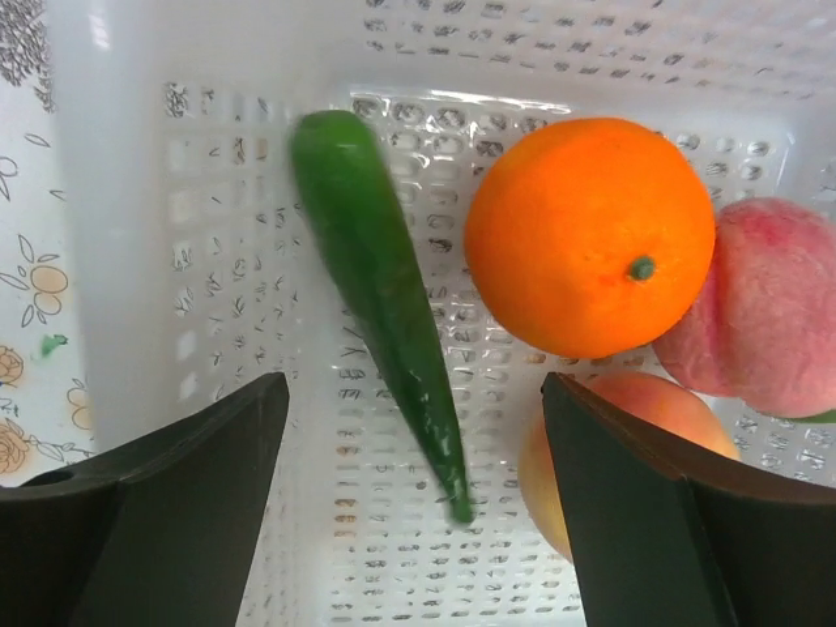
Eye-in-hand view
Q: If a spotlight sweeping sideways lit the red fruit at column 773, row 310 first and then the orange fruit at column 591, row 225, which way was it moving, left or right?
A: Left.
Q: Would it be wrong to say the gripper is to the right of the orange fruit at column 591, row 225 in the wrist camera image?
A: Yes.
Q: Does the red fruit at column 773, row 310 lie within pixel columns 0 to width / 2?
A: No.
